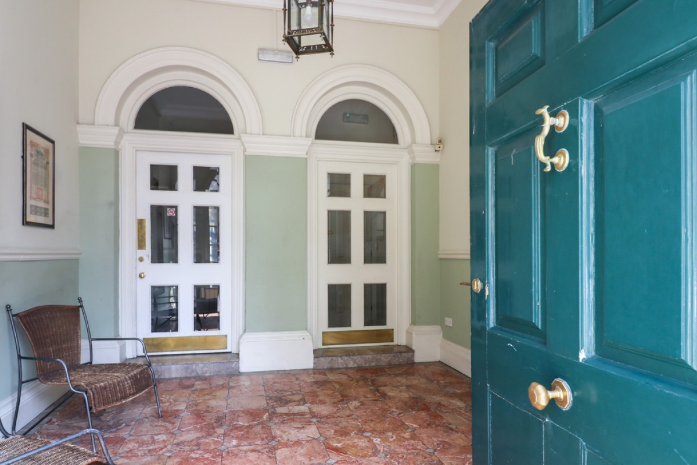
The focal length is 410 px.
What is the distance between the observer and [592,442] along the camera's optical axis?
0.92 m

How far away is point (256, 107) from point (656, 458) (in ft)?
13.5

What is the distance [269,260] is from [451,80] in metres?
2.67

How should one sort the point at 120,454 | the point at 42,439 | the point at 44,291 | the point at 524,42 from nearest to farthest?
the point at 524,42 → the point at 42,439 → the point at 120,454 → the point at 44,291

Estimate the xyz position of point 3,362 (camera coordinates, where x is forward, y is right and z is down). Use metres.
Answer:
(2.69, -2.24, 0.85)

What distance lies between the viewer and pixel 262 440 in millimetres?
2705

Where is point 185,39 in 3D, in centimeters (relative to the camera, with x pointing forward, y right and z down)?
(409, -161, -191)

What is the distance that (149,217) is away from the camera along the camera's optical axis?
165 inches

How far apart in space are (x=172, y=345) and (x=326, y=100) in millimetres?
3051

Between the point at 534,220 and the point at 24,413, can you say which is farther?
the point at 24,413

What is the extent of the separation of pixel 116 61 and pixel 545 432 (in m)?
4.55

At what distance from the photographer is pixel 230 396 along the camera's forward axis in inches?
136

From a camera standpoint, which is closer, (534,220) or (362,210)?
(534,220)

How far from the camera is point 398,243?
4.73 metres

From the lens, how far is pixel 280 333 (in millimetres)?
4191

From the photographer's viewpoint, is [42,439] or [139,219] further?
[139,219]

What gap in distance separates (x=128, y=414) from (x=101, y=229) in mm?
1765

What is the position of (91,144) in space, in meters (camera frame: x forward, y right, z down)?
(3.93, -2.44, -0.84)

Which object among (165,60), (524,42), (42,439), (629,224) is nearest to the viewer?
(629,224)

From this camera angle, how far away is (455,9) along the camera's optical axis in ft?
14.0

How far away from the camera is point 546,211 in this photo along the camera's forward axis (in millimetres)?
1074

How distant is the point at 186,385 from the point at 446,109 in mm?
3773

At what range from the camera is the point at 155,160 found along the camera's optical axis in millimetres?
4223
